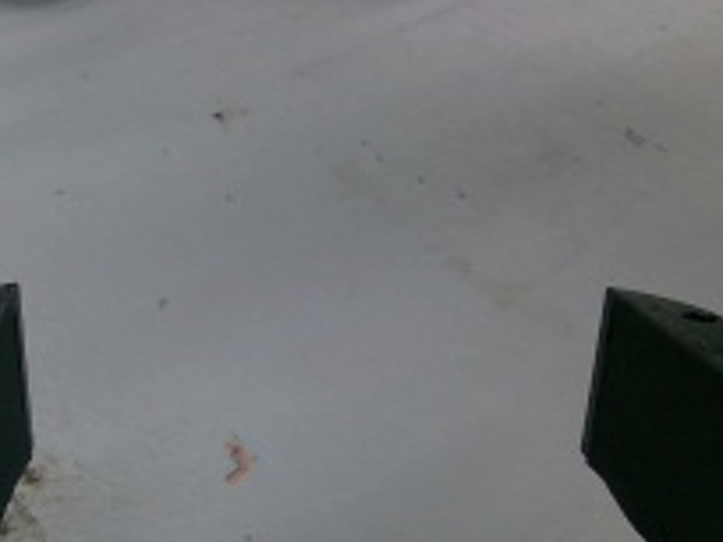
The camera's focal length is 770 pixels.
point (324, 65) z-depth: 31.3 cm
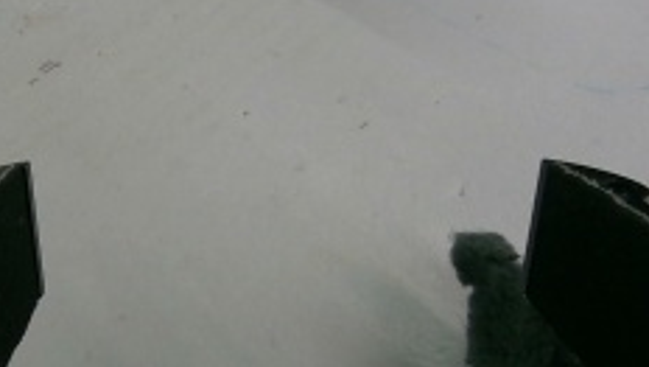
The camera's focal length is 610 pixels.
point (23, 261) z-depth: 8.8 cm
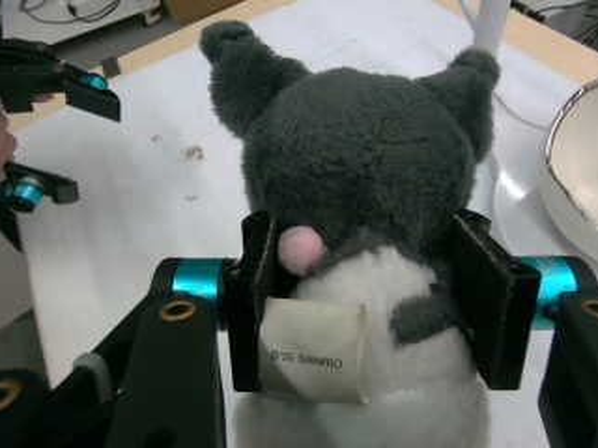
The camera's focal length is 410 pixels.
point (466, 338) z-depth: 7.9 cm
